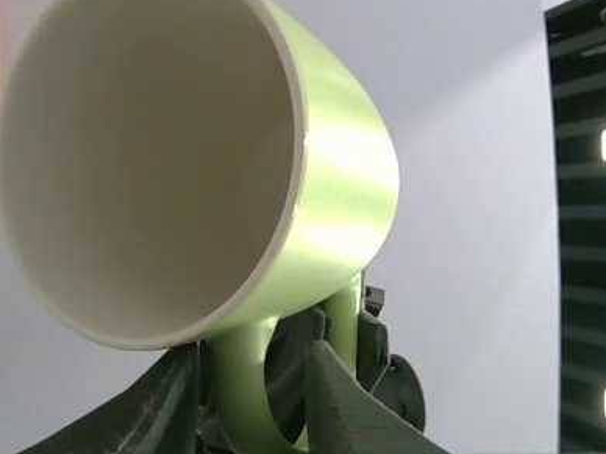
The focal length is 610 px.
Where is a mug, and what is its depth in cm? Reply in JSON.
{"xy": [239, 205], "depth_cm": 19.3}
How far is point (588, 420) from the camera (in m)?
2.18
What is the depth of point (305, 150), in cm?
10.6
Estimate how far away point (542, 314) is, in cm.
88.1
